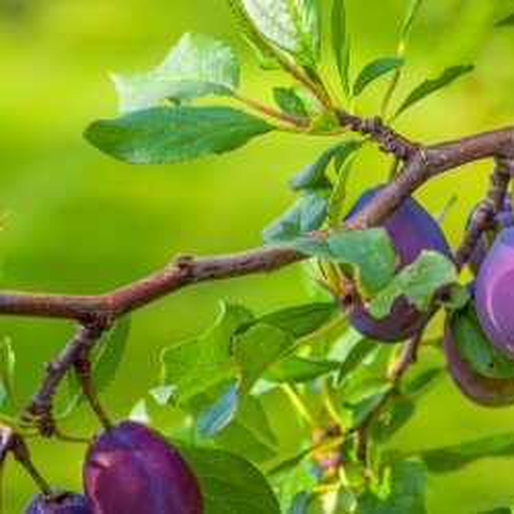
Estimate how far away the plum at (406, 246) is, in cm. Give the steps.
Opposite edges: (383, 184), (385, 343)
Actual size ≈ 4.9 cm
Size in pixels = √((385 − 383)² + (343 − 184)²) = 159 px
Focal length ≈ 4370 px
Depth = focal length × actual size / size in pixels = 4370 × 4.9 / 159 = 134.7 cm
